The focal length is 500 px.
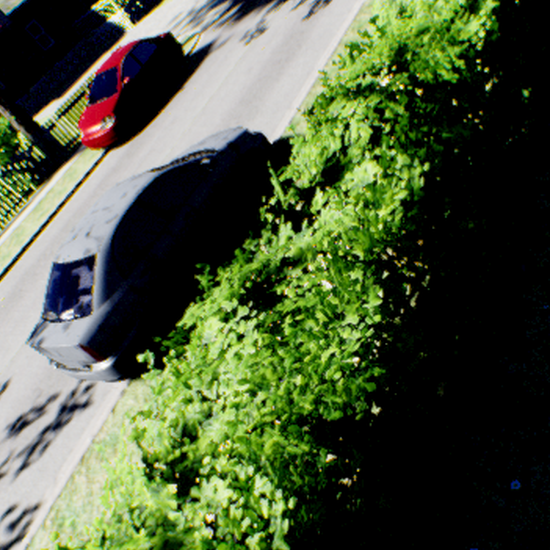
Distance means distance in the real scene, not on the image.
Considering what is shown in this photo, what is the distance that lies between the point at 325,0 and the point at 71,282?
11.5 m

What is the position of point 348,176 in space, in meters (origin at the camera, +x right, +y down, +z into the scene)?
(0.54, -0.68, 3.61)

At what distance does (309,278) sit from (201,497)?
1.46 m

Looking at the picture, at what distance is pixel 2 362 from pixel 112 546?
9.17 meters

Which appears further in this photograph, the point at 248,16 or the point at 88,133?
the point at 248,16

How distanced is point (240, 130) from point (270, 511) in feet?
23.8

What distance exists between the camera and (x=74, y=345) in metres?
6.40

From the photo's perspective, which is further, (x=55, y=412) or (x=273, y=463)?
(x=55, y=412)

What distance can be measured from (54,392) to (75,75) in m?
33.3

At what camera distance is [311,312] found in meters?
2.87

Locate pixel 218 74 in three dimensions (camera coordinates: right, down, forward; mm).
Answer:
(-1530, -5811, 15867)

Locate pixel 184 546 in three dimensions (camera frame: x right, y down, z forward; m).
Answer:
(-0.42, 1.29, 2.31)

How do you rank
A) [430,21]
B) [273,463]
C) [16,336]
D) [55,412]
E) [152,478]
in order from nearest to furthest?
[273,463] → [152,478] → [430,21] → [55,412] → [16,336]

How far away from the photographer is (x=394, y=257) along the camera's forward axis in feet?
10.8

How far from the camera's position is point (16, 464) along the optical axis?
766 cm

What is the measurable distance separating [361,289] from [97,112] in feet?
51.6

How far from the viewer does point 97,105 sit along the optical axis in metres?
16.9

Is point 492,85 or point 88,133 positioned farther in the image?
point 88,133

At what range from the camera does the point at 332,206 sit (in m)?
3.55

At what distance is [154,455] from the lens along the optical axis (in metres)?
2.80

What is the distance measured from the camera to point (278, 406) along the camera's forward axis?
106 inches

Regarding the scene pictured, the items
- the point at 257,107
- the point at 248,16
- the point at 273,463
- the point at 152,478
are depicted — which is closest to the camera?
the point at 273,463

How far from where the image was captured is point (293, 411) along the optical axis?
8.79ft
